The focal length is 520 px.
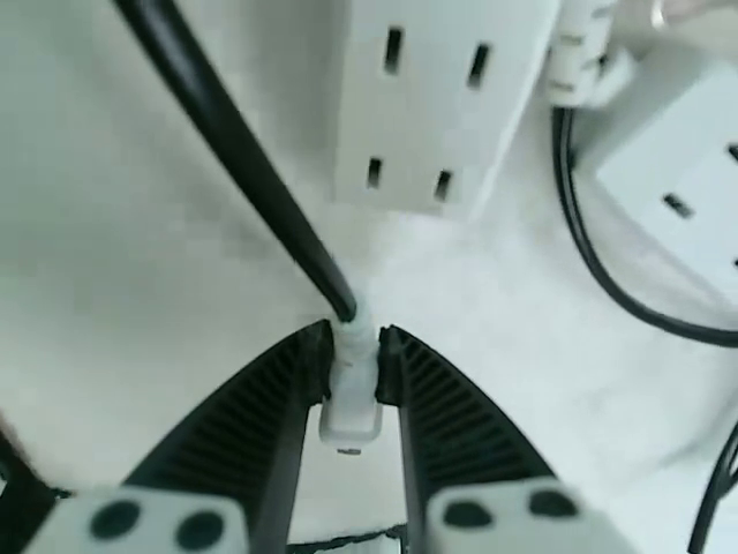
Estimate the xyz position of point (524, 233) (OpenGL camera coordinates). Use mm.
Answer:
(33, 10, -122)

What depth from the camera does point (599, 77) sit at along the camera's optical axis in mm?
89

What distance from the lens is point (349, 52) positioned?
0.246ft

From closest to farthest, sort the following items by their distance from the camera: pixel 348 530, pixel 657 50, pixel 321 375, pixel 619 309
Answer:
1. pixel 657 50
2. pixel 321 375
3. pixel 619 309
4. pixel 348 530

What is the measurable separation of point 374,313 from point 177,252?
0.051 metres

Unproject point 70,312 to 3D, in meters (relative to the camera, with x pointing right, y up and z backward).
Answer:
(-0.082, -0.009, -0.138)

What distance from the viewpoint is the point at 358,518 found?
8.31 inches

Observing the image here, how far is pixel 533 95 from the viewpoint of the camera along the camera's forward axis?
0.331 ft

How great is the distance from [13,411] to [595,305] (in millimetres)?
179

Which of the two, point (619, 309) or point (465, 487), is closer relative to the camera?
point (465, 487)

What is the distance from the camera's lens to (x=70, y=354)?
14.9cm

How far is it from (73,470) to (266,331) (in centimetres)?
10.6

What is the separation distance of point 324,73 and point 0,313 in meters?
0.110

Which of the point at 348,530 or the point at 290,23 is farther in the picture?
the point at 348,530

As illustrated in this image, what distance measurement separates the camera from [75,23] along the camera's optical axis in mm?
92

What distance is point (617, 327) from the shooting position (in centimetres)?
14.2

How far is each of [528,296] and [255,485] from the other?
83 mm

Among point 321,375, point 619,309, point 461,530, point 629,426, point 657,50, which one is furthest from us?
point 629,426

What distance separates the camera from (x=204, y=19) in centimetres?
9.2

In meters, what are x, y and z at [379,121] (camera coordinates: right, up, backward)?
(0.000, 0.025, -0.083)

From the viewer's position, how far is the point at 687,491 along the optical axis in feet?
0.650

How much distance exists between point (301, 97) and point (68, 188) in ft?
0.186

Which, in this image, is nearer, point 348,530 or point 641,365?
point 641,365
